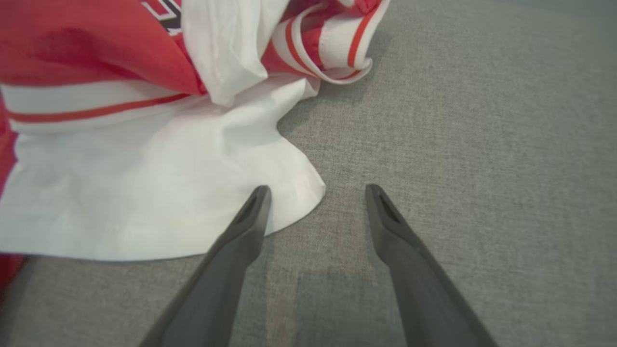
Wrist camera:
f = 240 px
Which is farther out, the spot at pixel (240,228) or the spot at pixel (436,239)?
(1) the spot at pixel (436,239)
(2) the spot at pixel (240,228)

1

What's the distance to the spot at pixel (399,169) from the camera position?
(1) 0.119 m
(2) 0.224 m

1

Does the spot at pixel (376,18) fall at a range of less than 0.2 m from the camera?
(1) Yes
(2) No

1

The spot at pixel (264,277) is how far from the spot at pixel (376,18)?
(1) 0.043 m
(2) 0.125 m
(3) 0.074 m

2

What depth would a depth sensor at the camera report for the spot at pixel (264,277)?
(1) 0.070 m
(2) 0.099 m
(3) 0.201 m
(4) 0.141 m

2

does the camera sit more than 0.078 m from the spot at pixel (487,185)
(1) No
(2) Yes

2

Quick one: depth of the spot at pixel (477,264)?
(1) 0.177 m
(2) 0.056 m
(3) 0.099 m

3

